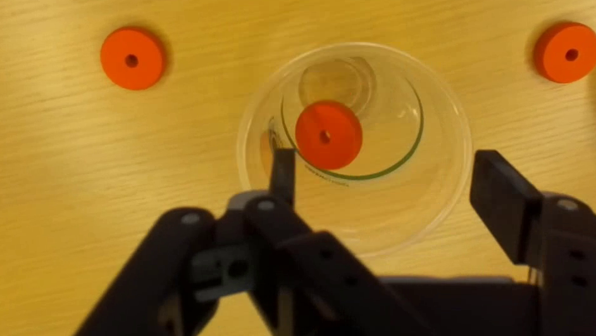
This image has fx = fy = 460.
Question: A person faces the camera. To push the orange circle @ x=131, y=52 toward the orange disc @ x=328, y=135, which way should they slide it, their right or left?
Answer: Left

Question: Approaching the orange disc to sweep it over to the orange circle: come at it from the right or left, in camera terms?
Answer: Right

